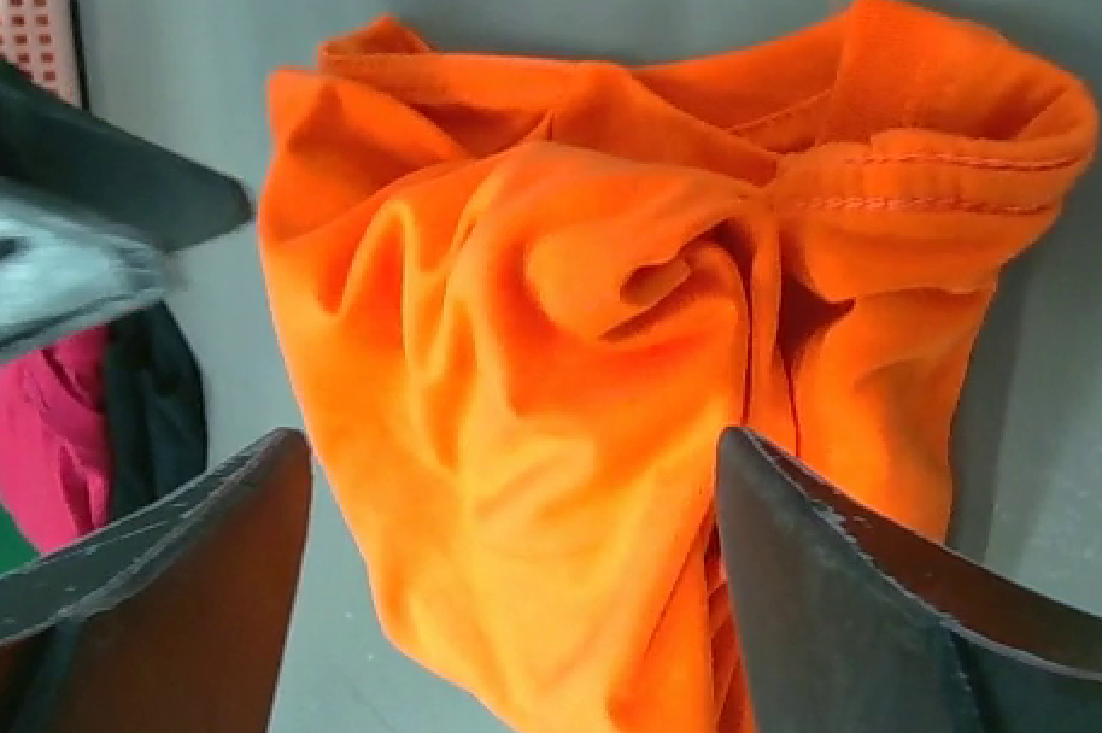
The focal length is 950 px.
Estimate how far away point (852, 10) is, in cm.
17.7
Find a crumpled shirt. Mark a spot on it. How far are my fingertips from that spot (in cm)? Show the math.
Where the fingertips would meet: at (511, 447), depth ≈ 14.9 cm
Crumpled shirt: at (657, 336), depth ≈ 16.7 cm
Forward = object depth − fingertip depth = 16.7 − 14.9 = 1.8 cm
Right of the fingertips ≈ 2.5 cm
Down from the fingertips ≈ -1.7 cm
Total distance = √(forward² + right² + down²) = √(1.8² + 2.5² + (-1.7)²) = 3.5 cm
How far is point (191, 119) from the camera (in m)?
0.456
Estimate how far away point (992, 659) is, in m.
0.064
